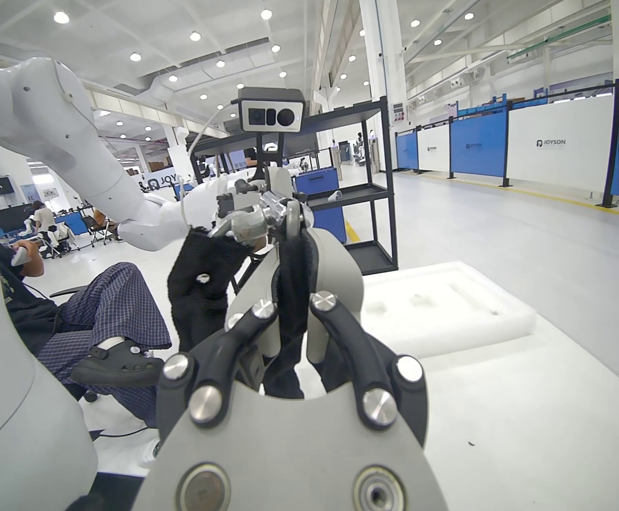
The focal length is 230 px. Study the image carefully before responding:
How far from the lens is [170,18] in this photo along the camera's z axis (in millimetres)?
3387

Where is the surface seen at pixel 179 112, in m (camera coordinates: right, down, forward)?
(-2.906, -3.187, 5.503)

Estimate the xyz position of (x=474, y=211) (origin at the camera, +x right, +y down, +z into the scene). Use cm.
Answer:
(197.7, -39.5, 256.9)

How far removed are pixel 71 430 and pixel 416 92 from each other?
705.1 cm

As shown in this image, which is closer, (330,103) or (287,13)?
(287,13)

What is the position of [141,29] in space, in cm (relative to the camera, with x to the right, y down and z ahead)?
(-250.2, -341.8, 341.5)

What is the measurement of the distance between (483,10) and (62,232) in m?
8.17

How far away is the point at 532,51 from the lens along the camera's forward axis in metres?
3.54

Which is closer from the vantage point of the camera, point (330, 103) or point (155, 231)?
point (155, 231)

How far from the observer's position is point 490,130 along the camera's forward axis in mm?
3099

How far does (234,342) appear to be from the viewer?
7.7 centimetres

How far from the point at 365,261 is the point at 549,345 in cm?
86.5

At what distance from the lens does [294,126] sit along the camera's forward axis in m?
0.25

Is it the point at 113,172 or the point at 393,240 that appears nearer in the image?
the point at 113,172

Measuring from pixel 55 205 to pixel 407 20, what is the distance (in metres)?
7.31

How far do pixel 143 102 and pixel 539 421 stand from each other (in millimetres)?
6767

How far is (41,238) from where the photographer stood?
114.03 inches

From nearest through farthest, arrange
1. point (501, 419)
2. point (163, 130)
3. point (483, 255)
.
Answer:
point (501, 419) < point (483, 255) < point (163, 130)

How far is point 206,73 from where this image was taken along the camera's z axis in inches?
198.71

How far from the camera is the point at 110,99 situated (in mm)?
4262

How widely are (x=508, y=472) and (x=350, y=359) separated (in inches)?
12.61

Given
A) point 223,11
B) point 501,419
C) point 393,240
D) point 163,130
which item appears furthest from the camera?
point 163,130

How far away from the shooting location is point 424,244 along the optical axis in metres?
2.05
